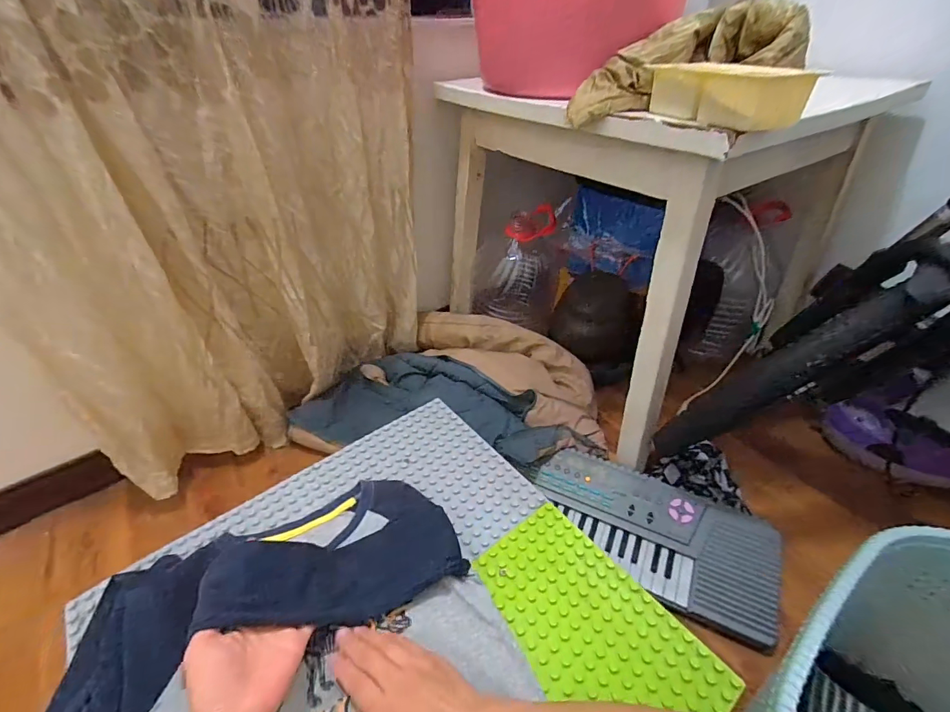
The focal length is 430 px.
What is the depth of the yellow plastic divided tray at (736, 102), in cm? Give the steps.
Edges: (650, 90), (807, 103)
True size ≈ 20.0 cm
Size in pixels = sqrt((807 - 650)^2 + (103 - 90)^2) = 158 px
Depth = focal length * true size / size in pixels = 430 * 20.0 / 158 = 54.4 cm
